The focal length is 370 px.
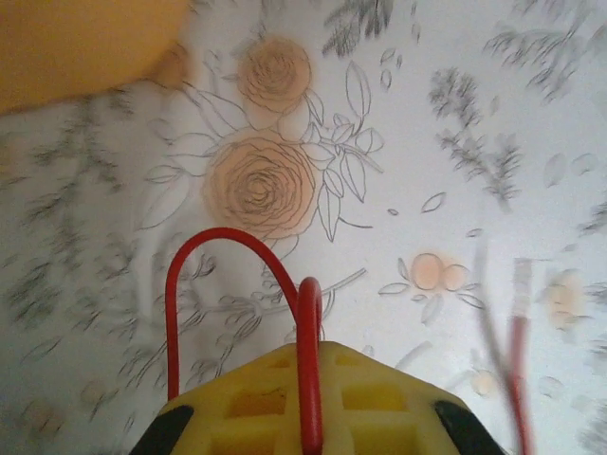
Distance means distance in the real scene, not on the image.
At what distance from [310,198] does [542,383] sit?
0.333 feet

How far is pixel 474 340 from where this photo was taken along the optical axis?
4.95 inches

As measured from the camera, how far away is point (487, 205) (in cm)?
12.9

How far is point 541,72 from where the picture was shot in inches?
5.22

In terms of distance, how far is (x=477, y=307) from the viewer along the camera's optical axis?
12.7cm

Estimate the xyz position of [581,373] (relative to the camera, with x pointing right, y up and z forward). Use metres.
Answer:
(0.094, -0.050, 0.125)

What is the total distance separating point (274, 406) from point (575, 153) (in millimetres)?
133

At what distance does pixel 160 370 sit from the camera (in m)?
0.124

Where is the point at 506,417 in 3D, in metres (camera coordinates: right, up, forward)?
(0.068, -0.064, 0.124)

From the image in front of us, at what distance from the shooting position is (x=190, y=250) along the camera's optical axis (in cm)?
12.7

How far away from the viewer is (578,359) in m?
0.126

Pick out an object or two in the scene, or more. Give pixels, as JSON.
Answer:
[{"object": "red cable", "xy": [309, 318]}]

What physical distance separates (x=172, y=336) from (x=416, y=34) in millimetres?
138

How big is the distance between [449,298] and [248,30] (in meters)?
0.118

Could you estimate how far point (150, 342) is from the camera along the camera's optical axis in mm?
125
